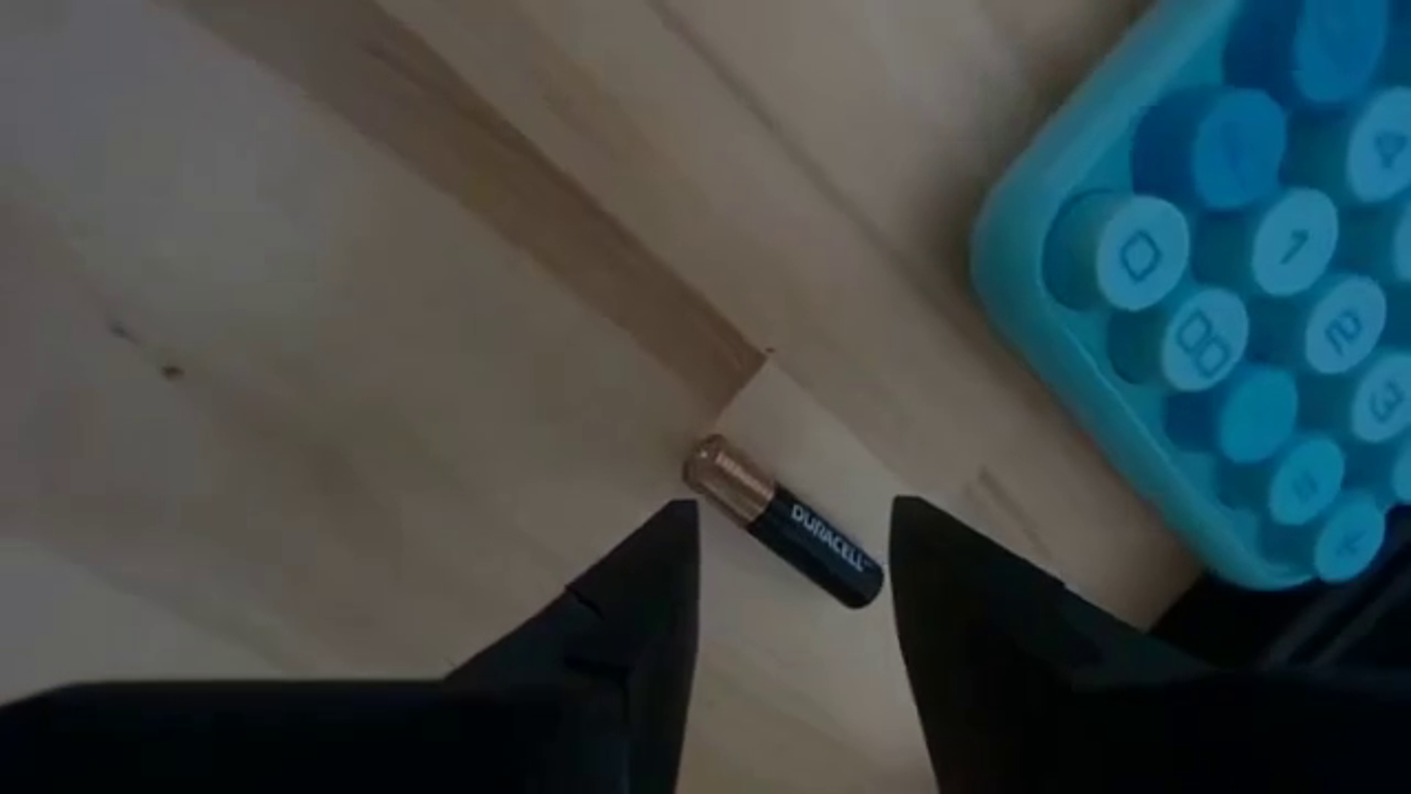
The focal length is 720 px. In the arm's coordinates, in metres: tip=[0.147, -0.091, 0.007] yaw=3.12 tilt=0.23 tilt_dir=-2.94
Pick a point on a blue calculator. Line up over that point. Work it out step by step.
Blue calculator: pixel (1235, 309)
Going straight down, the gripper lands at: (757, 489)
Error right in the image ≈ 0.065 m
Error up in the image ≈ 0.031 m
Image right, in the arm's axes = (cos(yaw), sin(yaw)) = (cos(3.12), sin(3.12)) = (-1.000, 0.022)
Image up, in the arm's axes = (-sin(yaw), cos(yaw)) = (-0.022, -1.000)
Move = error right × image right + error up × image up = 0.065 × (-1.000, 0.022) + 0.031 × (-0.022, -1.000) = (-0.066, -0.030) m
New position = tip + move = (0.147, -0.091) + (-0.066, -0.030) = (0.081, -0.121) m
Length of the move = √((-0.066)² + (-0.030)²) = 0.072 m
Already lined up (within 0.02 m)? 0.072 ≥ 0.02, so no
